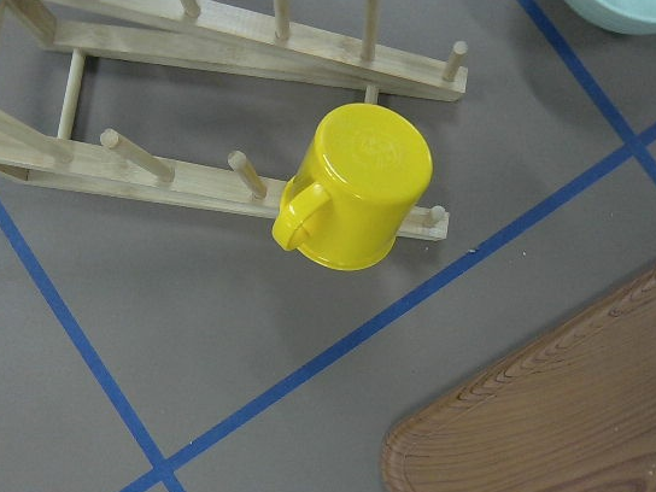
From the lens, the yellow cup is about 28.4 cm away.
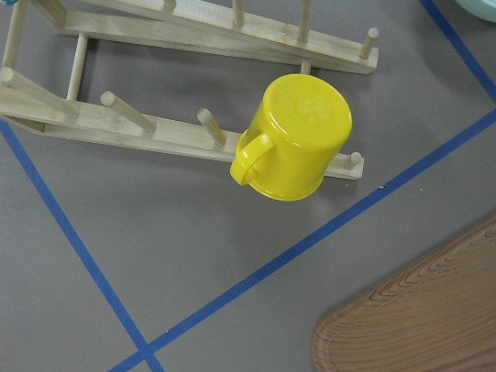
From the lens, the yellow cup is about 28.3 cm away.
